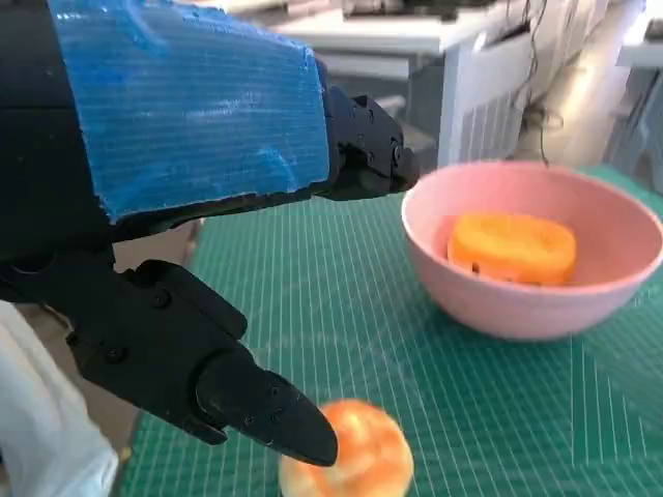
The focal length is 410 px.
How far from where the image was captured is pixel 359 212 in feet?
1.708

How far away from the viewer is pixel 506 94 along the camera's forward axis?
5.141ft

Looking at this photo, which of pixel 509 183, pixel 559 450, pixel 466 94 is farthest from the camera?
pixel 466 94

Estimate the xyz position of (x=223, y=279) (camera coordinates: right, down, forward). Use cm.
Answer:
(-11.4, 3.0, 43.2)

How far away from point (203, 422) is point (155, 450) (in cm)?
24.4

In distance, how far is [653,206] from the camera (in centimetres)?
48.7

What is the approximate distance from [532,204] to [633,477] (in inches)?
9.06

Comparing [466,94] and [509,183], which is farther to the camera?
[466,94]

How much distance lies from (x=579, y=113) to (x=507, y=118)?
0.613m

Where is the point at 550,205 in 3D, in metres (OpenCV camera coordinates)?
(0.206, -0.043, 0.378)

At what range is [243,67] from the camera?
0.065 meters

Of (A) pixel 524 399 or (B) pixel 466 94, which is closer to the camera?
(A) pixel 524 399

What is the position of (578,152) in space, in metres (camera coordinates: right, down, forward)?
(1.062, -0.421, 1.721)

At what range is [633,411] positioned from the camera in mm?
281

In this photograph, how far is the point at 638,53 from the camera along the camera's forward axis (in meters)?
0.884

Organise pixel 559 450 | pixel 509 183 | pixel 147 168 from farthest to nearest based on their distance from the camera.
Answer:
pixel 509 183, pixel 559 450, pixel 147 168

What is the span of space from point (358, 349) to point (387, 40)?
1.106 meters

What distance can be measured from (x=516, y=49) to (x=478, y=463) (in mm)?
1611

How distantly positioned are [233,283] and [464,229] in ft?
0.775

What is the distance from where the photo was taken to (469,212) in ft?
1.300

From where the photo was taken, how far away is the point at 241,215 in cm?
53.4

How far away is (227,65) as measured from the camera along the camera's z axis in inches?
2.49

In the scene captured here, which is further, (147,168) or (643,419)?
(643,419)
